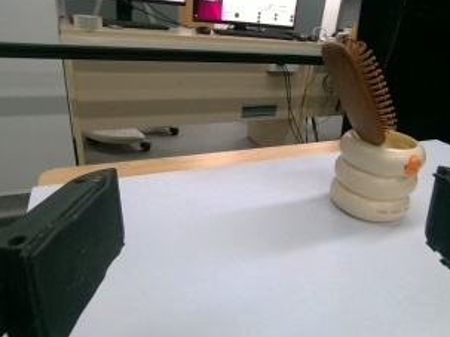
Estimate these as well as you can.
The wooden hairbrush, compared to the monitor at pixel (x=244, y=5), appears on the right side in the image.
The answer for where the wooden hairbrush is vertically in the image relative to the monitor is down.
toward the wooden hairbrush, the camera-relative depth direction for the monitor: closer
